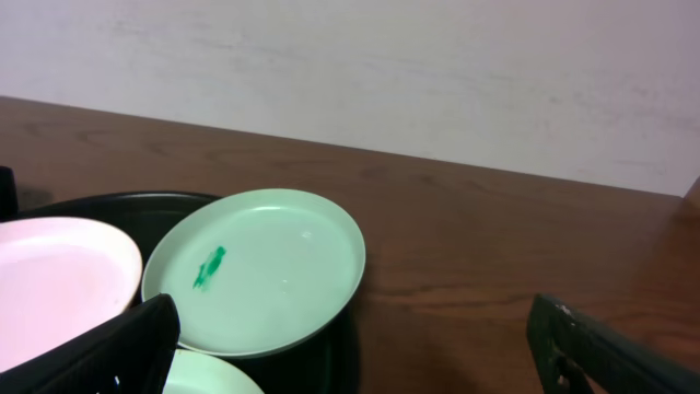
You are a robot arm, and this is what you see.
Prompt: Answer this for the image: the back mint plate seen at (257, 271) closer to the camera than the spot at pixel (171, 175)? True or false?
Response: true

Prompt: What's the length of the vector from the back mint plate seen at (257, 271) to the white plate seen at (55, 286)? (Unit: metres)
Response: That's roughly 0.159 metres.

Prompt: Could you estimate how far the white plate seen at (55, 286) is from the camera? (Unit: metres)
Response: I'd estimate 0.283 metres.

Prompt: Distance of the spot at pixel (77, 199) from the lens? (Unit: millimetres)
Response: The camera is 357 millimetres from the spot at pixel (77, 199).

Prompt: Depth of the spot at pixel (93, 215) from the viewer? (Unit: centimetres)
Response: Its depth is about 35.9 centimetres.

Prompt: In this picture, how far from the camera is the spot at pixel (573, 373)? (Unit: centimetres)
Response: Close to 8.4 centimetres.

